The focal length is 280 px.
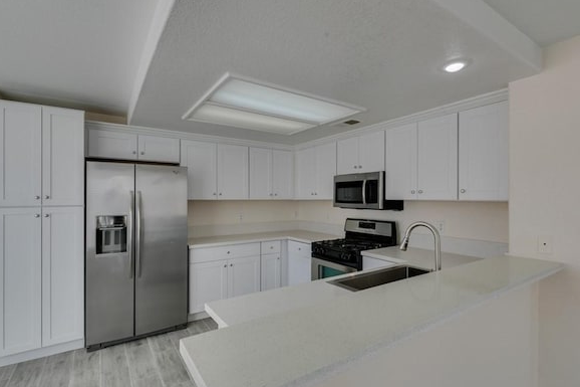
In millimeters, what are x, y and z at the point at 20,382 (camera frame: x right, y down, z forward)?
(-2152, 1509, 2324)

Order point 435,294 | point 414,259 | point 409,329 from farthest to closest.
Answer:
point 414,259
point 435,294
point 409,329

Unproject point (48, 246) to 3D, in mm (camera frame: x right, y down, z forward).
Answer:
(-2227, 492, 2671)

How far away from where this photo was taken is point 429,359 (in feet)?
4.07

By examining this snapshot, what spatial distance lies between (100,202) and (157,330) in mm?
1463

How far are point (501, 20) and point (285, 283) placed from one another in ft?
11.7

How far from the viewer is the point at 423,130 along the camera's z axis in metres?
2.64

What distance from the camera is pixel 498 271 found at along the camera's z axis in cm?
154

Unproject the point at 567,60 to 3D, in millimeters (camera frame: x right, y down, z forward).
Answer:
(1723, -822, 1677)

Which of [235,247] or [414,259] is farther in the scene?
[235,247]

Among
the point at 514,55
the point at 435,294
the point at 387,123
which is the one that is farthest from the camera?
the point at 387,123

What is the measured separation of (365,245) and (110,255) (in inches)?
105

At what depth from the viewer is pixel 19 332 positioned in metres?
2.57

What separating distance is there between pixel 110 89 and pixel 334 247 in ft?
8.79

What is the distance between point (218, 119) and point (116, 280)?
1917 mm

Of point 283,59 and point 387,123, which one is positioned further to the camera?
point 387,123

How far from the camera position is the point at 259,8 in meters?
1.17

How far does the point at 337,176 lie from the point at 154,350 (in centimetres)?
270

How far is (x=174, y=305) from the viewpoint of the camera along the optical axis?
3.16m

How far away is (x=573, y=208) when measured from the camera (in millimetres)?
1656

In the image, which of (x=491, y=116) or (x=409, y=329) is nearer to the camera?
(x=409, y=329)

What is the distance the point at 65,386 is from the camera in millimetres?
2262

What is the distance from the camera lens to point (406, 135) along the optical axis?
9.18 ft
